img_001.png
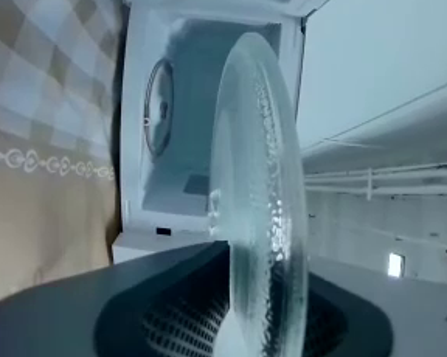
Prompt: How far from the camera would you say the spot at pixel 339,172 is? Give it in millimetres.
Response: 3258

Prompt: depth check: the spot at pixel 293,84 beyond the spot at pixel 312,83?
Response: No.

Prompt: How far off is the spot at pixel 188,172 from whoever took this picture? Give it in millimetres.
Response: 518

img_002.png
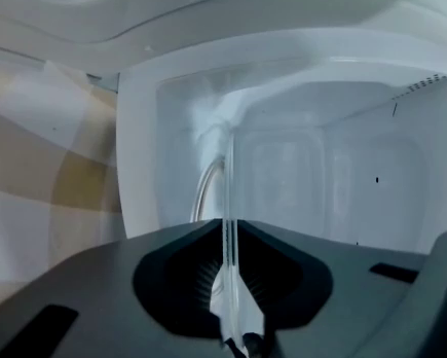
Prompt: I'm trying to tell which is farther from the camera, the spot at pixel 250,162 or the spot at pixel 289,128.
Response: spot at pixel 250,162

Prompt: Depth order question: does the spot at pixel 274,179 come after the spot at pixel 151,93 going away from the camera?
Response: Yes.

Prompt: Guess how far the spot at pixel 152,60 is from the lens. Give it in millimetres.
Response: 57

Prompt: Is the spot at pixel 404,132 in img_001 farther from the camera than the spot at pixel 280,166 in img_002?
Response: Yes.

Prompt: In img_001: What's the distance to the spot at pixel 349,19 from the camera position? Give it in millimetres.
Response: 636

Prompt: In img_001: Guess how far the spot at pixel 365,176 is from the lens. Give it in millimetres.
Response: 2588

